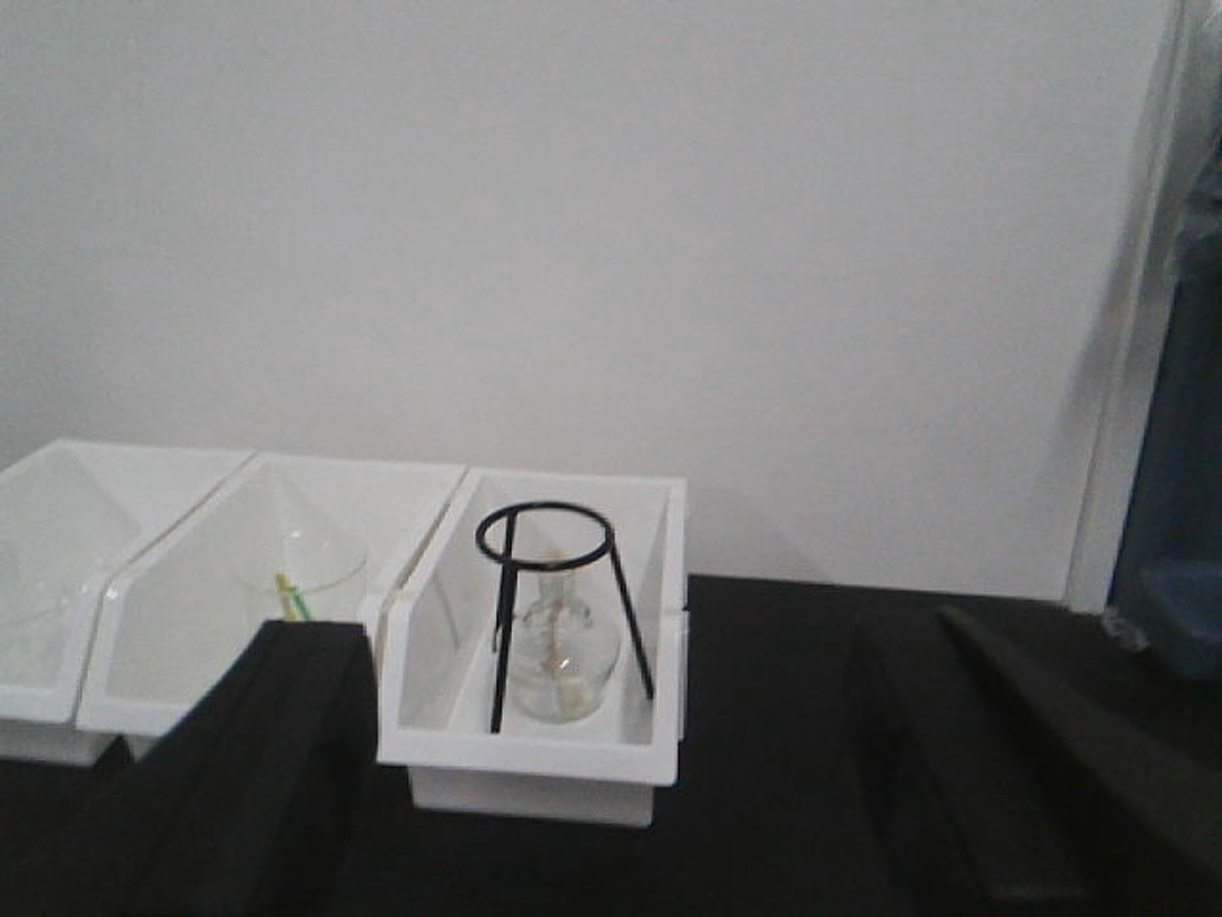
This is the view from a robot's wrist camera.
The breadth of the white bin near x=592, y=768 is about 155 mm.
The white bin near x=592, y=768 appears at a camera distance of 471 mm.
